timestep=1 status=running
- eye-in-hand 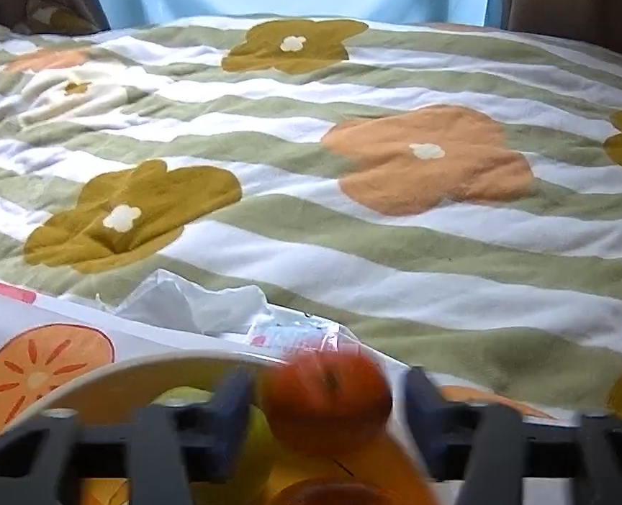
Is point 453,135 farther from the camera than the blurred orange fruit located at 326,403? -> Yes.
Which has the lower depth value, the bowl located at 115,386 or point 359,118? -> The bowl located at 115,386.
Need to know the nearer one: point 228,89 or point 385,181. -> Point 385,181.
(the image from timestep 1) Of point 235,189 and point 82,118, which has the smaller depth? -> Point 235,189.
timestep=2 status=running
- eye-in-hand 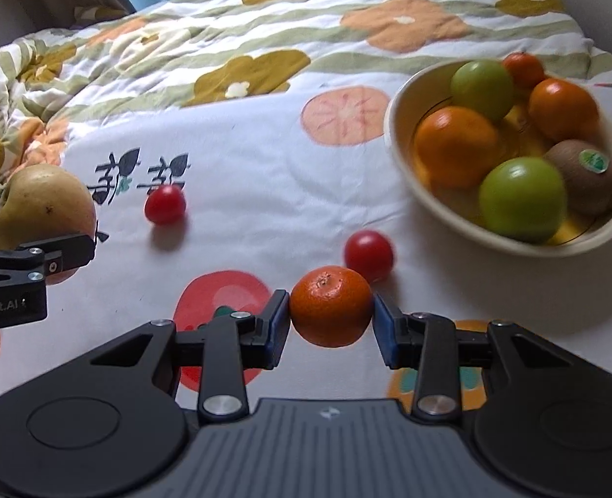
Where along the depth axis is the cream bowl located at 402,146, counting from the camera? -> 242 mm.
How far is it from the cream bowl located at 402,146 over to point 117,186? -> 263 mm.
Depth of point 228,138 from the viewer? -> 320 mm.
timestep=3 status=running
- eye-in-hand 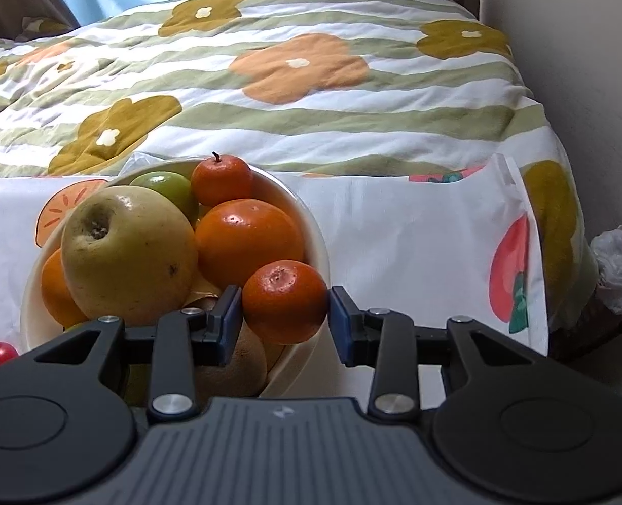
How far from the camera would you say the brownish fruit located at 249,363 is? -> 173 mm.
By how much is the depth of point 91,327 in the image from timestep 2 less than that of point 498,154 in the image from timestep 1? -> 458 mm.
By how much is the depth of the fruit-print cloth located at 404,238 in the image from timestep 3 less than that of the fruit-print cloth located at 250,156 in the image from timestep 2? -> 50 mm.
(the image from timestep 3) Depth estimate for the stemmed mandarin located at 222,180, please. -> 223 mm.
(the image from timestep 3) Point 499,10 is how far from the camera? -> 900 mm.
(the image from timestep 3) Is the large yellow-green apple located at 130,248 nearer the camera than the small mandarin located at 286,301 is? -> No.
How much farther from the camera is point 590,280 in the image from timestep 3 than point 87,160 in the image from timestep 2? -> 155 mm.
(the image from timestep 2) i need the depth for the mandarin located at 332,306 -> 125 mm.
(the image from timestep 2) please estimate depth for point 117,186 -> 318 mm.
